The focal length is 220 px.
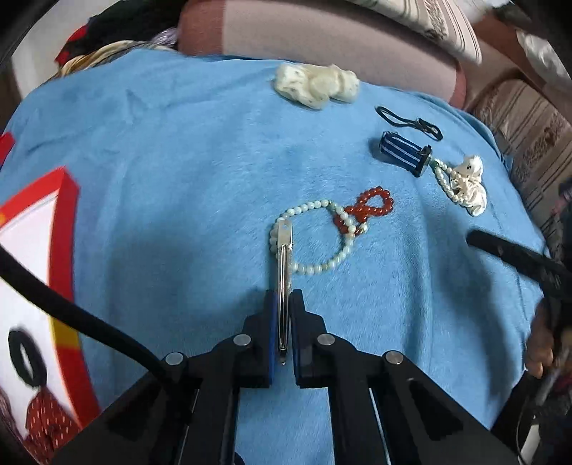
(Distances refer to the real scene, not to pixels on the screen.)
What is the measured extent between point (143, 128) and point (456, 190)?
391 mm

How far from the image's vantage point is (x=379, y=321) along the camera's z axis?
134 mm

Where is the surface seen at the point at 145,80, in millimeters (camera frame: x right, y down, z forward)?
(-205, -235, 211)

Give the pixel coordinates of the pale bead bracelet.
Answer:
[315,238]

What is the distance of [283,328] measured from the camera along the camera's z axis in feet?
0.38

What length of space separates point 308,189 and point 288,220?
0.124 feet

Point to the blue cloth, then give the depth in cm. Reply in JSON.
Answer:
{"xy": [179, 161], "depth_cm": 16.1}

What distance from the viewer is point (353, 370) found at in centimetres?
5.8

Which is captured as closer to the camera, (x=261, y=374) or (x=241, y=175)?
(x=261, y=374)

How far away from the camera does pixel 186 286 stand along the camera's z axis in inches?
4.77

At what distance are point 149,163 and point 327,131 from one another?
0.594 ft

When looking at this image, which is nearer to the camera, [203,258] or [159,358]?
[159,358]

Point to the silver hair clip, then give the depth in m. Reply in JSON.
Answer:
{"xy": [284, 286], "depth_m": 0.128}

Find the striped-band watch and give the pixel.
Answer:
(404, 152)

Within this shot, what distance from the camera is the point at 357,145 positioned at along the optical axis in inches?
8.48

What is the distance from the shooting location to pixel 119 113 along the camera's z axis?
17.9cm

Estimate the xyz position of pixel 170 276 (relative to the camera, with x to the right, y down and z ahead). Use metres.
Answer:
(-0.070, 0.023, 0.121)

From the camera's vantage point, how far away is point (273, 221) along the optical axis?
15.2cm

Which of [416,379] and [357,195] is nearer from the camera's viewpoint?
[416,379]

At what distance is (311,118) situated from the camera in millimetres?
222

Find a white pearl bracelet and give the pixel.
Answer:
(445,180)

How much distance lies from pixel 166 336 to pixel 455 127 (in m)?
0.63

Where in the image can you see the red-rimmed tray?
(68, 229)
